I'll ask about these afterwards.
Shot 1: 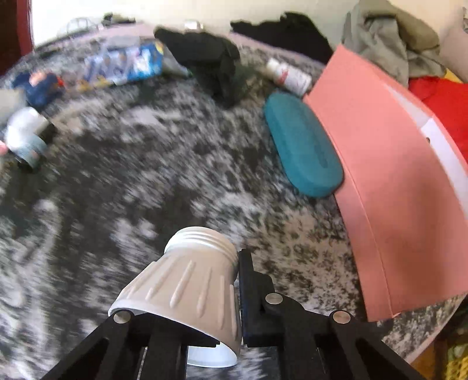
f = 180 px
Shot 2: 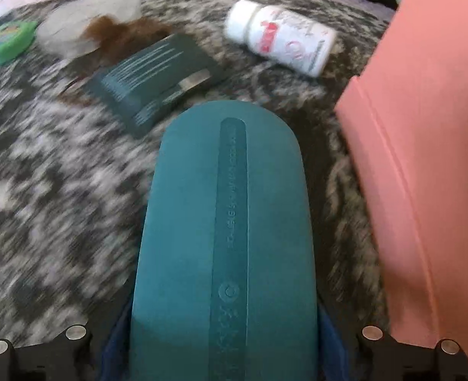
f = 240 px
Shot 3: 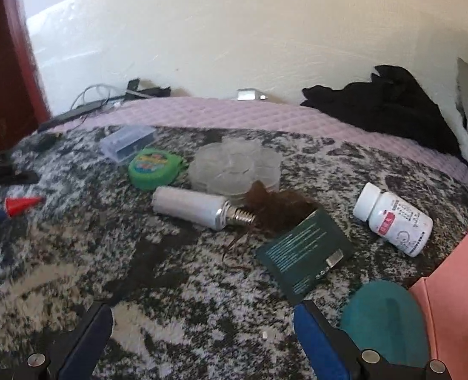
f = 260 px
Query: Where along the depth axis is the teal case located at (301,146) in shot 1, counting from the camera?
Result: ~16.2 cm
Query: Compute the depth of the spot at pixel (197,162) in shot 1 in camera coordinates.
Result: ~16.1 cm
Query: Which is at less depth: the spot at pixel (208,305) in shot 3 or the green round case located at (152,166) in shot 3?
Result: the spot at pixel (208,305) in shot 3
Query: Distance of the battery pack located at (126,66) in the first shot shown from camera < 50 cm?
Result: yes
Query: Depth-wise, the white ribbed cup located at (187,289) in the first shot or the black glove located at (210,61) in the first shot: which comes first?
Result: the white ribbed cup
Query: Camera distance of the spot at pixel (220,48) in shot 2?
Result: ~17.8 cm
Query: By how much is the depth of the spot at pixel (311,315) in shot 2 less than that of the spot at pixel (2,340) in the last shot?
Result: 5.3 cm
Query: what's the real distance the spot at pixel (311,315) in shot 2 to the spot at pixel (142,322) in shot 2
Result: ~6.0 cm
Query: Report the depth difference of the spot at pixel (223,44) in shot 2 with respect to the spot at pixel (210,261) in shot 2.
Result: ~10.0 cm
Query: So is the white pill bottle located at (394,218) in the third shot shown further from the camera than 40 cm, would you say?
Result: no
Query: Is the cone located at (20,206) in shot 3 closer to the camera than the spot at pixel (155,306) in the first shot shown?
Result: no
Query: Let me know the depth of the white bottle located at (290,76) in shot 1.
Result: ~25.1 cm
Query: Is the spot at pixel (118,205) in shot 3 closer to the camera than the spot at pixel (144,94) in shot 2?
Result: no
